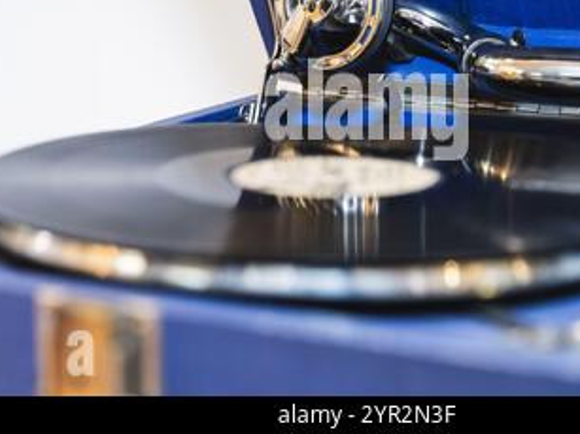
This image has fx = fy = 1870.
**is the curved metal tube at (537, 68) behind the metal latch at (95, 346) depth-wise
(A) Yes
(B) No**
A

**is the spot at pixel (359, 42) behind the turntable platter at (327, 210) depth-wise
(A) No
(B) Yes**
B

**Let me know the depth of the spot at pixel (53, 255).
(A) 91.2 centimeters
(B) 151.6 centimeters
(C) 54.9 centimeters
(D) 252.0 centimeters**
C

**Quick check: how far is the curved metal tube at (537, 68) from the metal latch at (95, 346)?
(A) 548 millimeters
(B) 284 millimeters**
B

